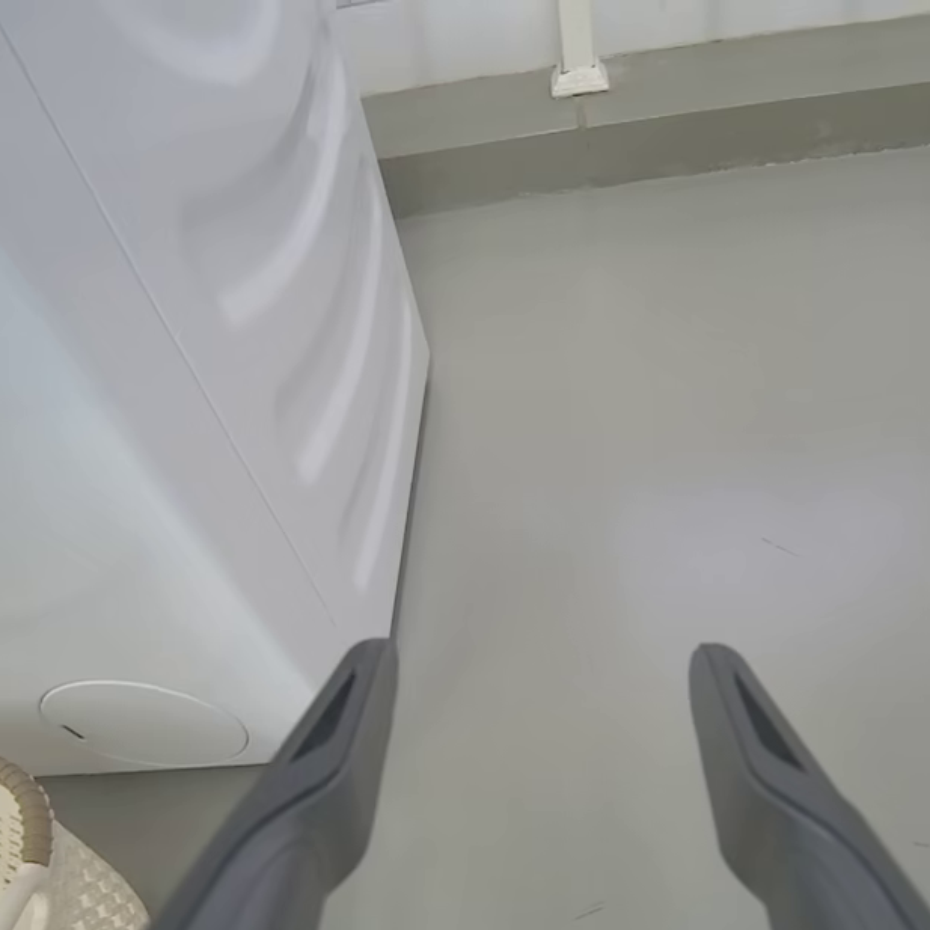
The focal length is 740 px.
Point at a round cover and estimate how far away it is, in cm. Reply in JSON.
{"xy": [142, 722], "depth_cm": 40.1}
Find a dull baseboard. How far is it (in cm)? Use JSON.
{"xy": [911, 104], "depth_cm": 78.1}
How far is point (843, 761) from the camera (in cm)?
39.8
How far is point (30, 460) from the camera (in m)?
0.250
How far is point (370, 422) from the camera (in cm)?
48.2
